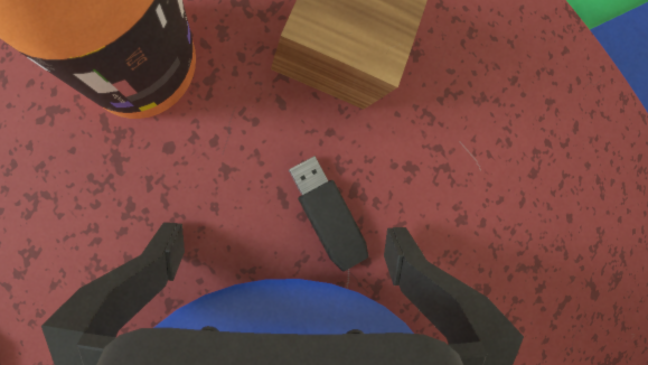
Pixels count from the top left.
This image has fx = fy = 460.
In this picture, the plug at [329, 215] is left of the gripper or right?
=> The plug at [329, 215] is positioned to the gripper's right.
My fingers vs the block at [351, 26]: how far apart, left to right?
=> Compared with the fingertips, the block at [351, 26] sits off to the side by 2.4 cm right.
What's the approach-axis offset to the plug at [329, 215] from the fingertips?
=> Looking down the gripper's axis, the fingertips are behind the plug at [329, 215] by 0.6 cm.
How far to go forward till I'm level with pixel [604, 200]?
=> The along-axis distance from the fingertips to pixel [604, 200] works out to 3.1 cm.
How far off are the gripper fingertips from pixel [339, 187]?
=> The straight-line distance between the gripper tips and pixel [339, 187] is 3.4 cm.
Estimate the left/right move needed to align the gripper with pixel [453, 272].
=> The lateral shift required before the jaws line up with pixel [453, 272] is 7.8 cm right.
